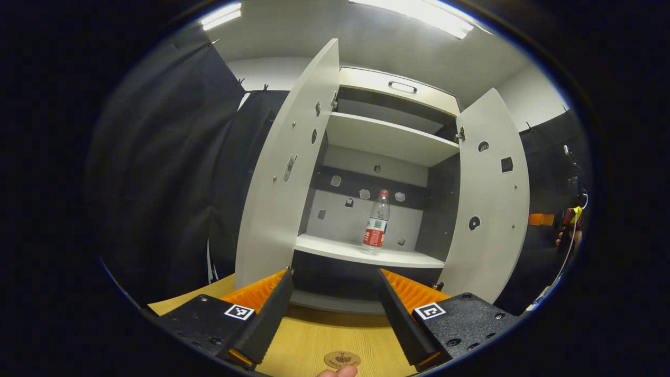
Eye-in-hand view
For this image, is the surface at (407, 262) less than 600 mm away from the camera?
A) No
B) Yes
B) Yes
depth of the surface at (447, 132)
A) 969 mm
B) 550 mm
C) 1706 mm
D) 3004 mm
B) 550 mm
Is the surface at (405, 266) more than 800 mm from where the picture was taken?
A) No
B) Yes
A) No
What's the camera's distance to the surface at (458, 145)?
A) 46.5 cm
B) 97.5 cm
A) 46.5 cm
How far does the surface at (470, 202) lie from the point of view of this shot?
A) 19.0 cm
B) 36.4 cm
B) 36.4 cm
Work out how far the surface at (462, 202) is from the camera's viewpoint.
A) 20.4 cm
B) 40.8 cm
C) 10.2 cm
B) 40.8 cm
